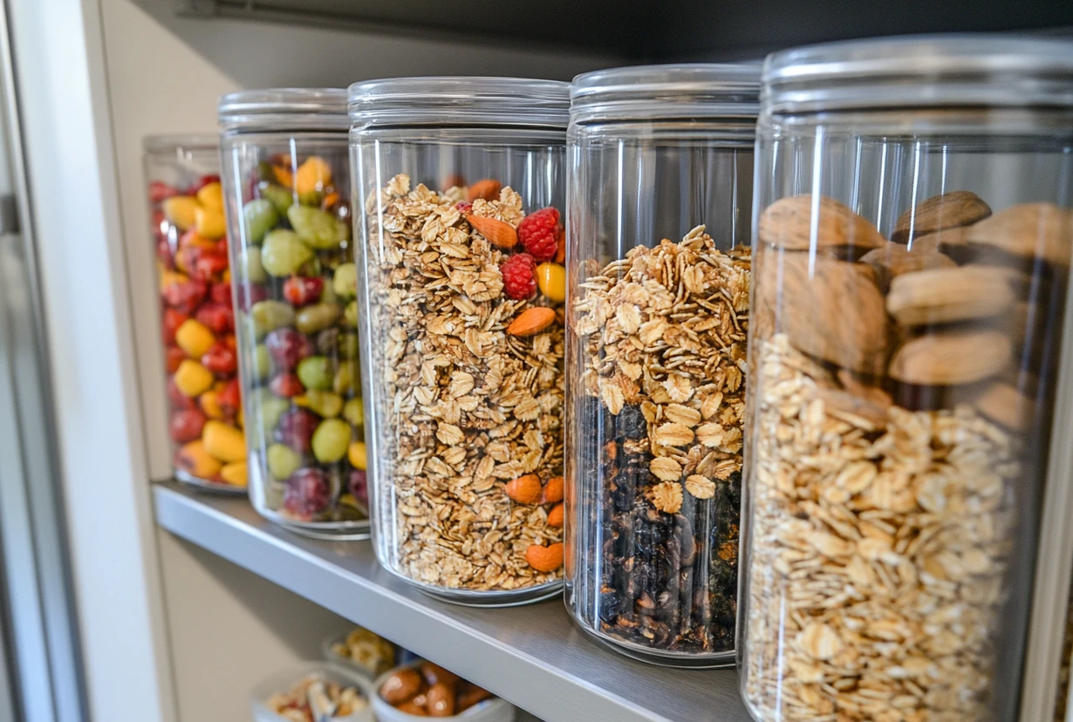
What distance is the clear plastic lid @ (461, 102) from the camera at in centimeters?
56.5 centimetres.
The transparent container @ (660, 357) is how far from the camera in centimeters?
49.8 centimetres.
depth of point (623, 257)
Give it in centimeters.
51.3 centimetres.
